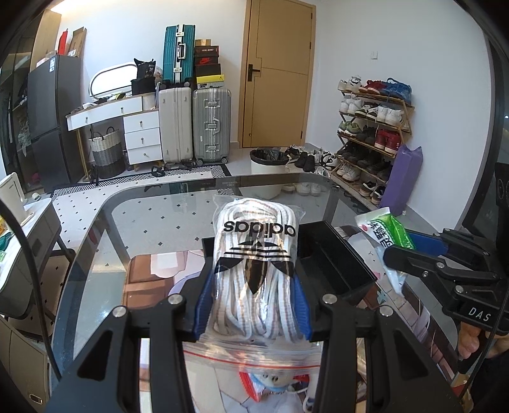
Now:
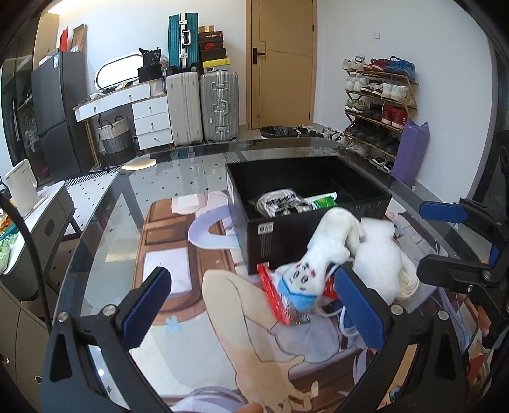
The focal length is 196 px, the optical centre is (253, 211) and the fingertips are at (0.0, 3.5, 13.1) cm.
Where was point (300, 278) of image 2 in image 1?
[270, 376]
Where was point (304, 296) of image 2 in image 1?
[276, 388]
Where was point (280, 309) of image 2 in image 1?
[252, 390]
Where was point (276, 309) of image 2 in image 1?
[249, 389]
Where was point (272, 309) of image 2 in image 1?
[245, 388]
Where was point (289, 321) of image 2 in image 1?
[260, 397]
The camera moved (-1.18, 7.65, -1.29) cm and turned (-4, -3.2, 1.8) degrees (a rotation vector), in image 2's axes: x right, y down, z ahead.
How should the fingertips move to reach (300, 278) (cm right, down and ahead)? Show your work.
In image 1: (270, 376)
Lens distortion: too large to triangulate
Estimated depth ≈ 13.8 cm
Right of the camera ≈ 3.5 cm
Down from the camera ≈ 5.0 cm
Offset = (right, down, depth) - fingertips = (3.5, 5.0, 13.8) - (0.0, 3.5, 13.1) = (3.5, 1.5, 0.7) cm
Would the fingertips close on that exact spot? maybe
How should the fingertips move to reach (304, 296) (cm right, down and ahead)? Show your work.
In image 1: (276, 388)
Lens distortion: too large to triangulate
Estimated depth ≈ 13.0 cm
Right of the camera ≈ 3.7 cm
Down from the camera ≈ 6.3 cm
Offset = (right, down, depth) - fingertips = (3.7, 6.3, 13.0) - (0.0, 3.5, 13.1) = (3.7, 2.8, -0.1) cm
Would the fingertips close on that exact spot? no
